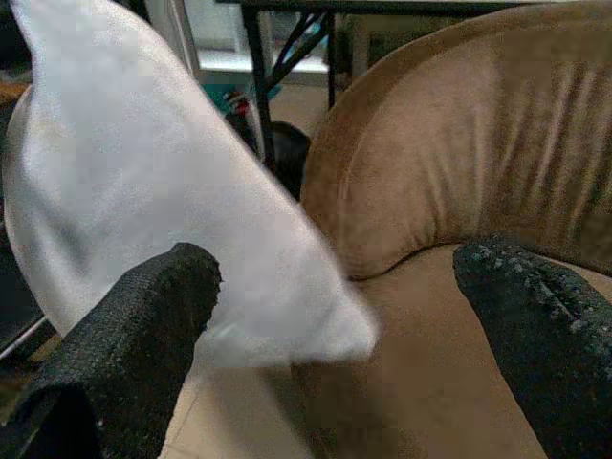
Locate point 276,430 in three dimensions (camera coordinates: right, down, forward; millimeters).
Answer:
(-63, 464, 860)

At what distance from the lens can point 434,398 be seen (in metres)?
0.487

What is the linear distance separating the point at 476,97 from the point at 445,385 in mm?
429

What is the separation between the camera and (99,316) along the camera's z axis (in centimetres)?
6.7

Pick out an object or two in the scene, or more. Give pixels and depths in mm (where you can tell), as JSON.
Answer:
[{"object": "pillow", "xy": [143, 173]}, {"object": "sofa", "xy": [460, 173], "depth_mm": 626}]

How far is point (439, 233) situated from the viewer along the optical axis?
2.250 feet

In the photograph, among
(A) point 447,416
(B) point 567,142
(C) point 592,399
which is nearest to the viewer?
(C) point 592,399

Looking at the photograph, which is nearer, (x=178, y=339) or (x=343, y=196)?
(x=178, y=339)

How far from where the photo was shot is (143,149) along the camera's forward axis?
0.191 metres

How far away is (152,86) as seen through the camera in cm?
18.8

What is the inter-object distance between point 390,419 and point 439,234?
1.096 feet

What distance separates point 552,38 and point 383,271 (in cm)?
44.2

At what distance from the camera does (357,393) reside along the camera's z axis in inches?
20.29

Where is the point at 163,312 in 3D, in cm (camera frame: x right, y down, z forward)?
(-2.7, 1.7, 7.3)

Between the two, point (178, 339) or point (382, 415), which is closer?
point (178, 339)

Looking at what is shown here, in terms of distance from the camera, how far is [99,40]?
185 mm

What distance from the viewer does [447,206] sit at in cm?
64.9

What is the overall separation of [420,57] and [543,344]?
61.2 cm
